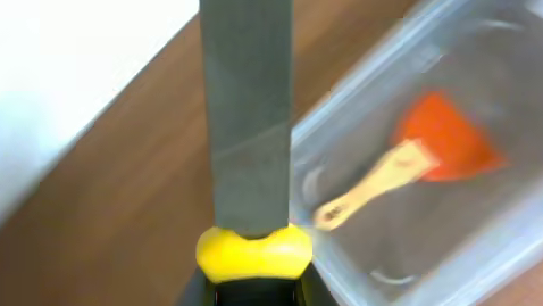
Question: What depth would a depth sensor at the camera report for the container at (531, 213) (cm)? Tell me briefly.
Answer: Estimated at 34.9 centimeters.

Question: I'd like the distance from the camera to the flat grey blade at (248, 94). [cm] Tell me briefly.
Answer: Approximately 7.2 centimeters.

Question: How much distance separates the camera from point (160, 133) (cm)? Tell me briefly.
Answer: Depth: 47.8 centimeters.

Question: Range to the scraper at (445, 139) (cm)? Tell me briefly.
Answer: It's roughly 37.9 centimeters from the lens.

Question: camera to point (133, 113) distance pls
[cm] Tell me briefly.
Answer: About 49.6 centimeters.

Question: checking depth order, point (152, 304) or point (381, 214) nearer the camera? Tell me briefly.
Answer: That's point (381, 214).

